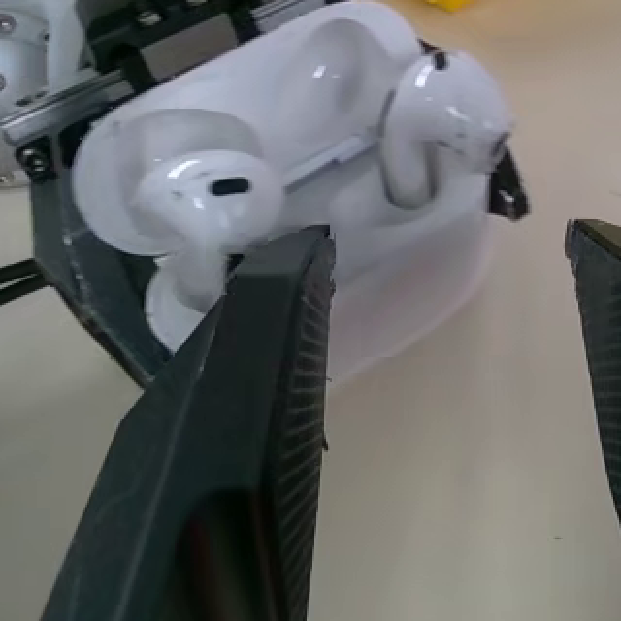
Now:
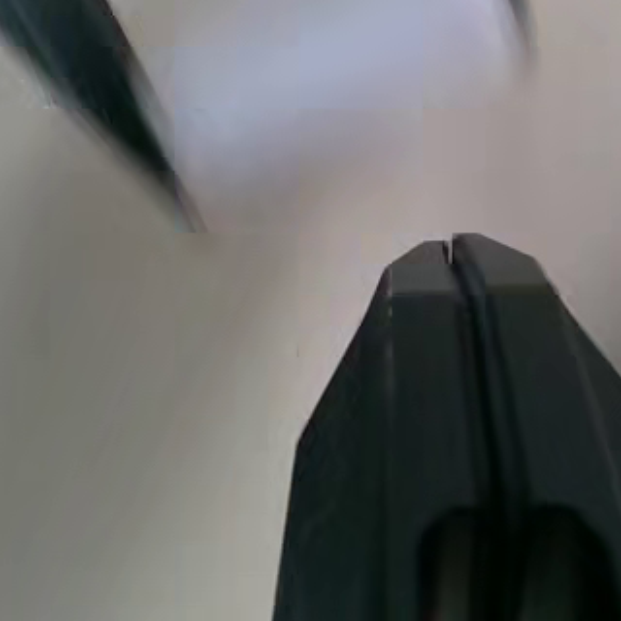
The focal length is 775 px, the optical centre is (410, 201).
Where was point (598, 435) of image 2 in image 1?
on the gripper
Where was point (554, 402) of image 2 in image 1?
on the gripper
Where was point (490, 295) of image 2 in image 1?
on the gripper
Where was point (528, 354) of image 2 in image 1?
on the gripper
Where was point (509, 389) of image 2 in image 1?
on the gripper
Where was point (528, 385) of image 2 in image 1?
on the gripper
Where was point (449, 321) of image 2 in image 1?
on the gripper
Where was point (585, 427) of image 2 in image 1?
on the gripper
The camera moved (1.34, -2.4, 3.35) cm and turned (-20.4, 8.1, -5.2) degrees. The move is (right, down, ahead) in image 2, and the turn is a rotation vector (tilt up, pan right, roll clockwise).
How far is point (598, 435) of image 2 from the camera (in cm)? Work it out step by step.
Same point in image 1: it moves with the camera, so can't triangulate
Depth by eye: about 6.1 cm
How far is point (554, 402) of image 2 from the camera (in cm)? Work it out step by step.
Same point in image 1: it moves with the camera, so can't triangulate
Depth by eye: about 6.3 cm
